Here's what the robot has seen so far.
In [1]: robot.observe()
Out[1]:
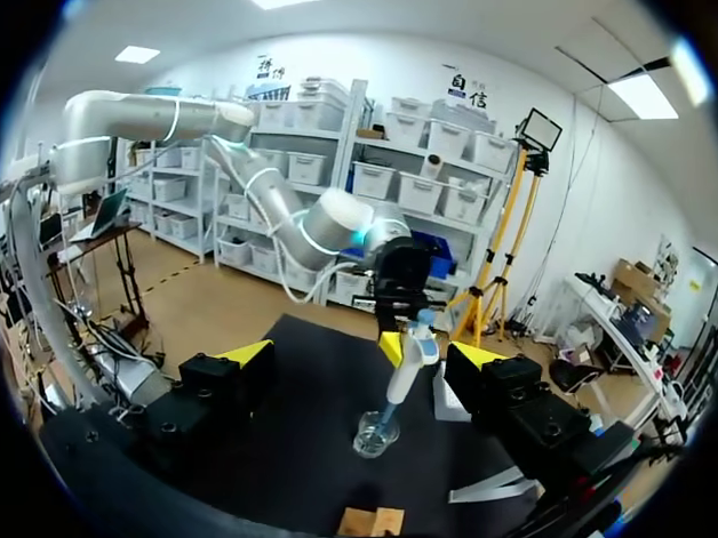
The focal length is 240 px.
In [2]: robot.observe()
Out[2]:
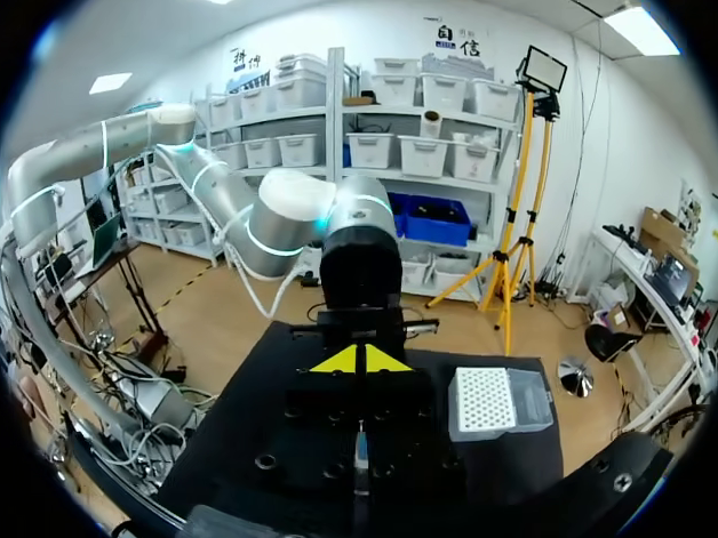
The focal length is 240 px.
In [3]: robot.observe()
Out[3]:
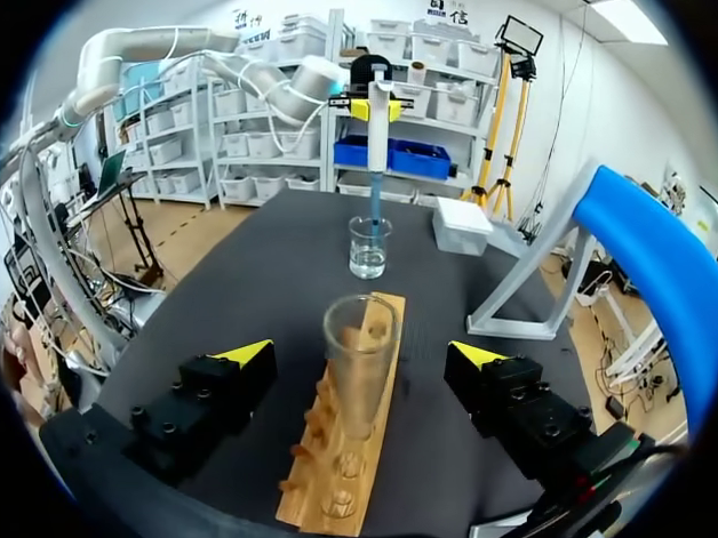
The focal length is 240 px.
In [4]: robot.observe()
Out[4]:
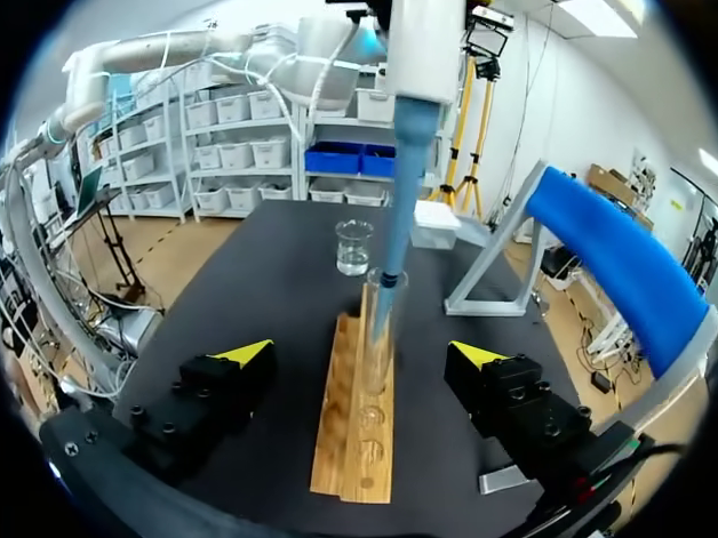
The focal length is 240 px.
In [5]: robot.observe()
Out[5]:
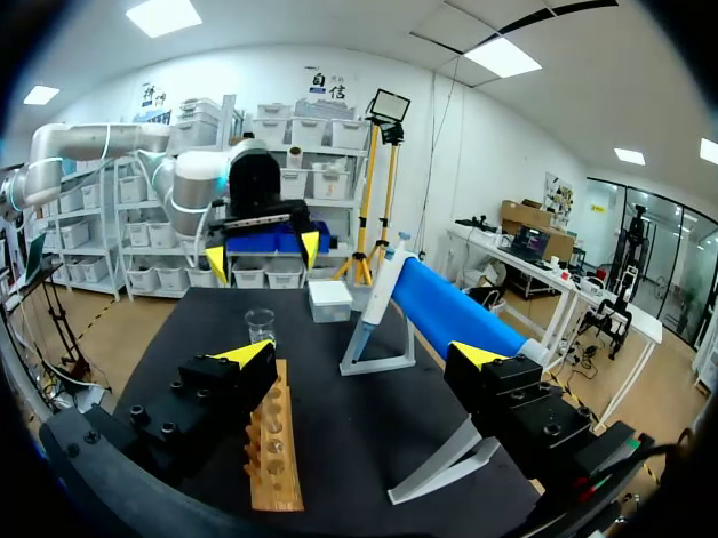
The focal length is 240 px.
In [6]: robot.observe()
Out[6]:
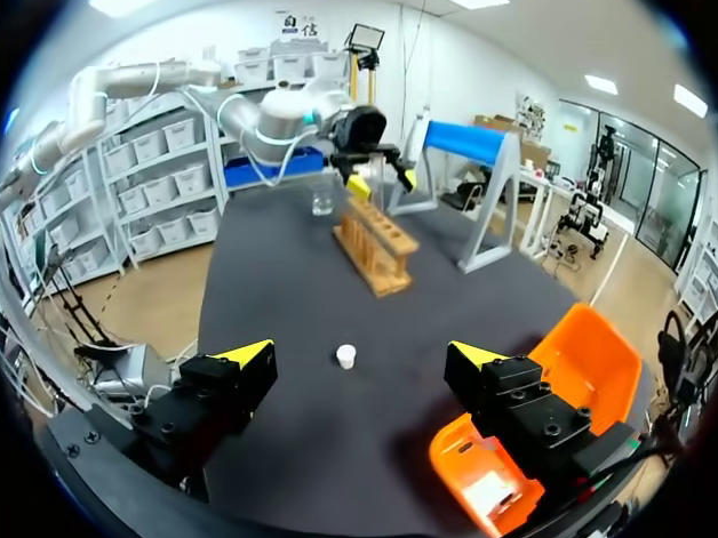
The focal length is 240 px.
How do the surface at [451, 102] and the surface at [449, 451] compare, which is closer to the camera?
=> the surface at [449, 451]
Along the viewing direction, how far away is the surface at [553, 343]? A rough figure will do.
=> 26 centimetres
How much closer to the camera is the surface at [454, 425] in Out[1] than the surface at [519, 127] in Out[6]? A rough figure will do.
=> 235 centimetres
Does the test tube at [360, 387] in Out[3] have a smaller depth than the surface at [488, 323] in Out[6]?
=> yes
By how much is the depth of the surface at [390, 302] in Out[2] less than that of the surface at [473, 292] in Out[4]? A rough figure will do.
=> 22 centimetres
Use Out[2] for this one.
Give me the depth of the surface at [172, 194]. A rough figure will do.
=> 214 centimetres
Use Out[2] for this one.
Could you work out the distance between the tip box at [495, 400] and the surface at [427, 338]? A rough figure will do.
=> 128 centimetres
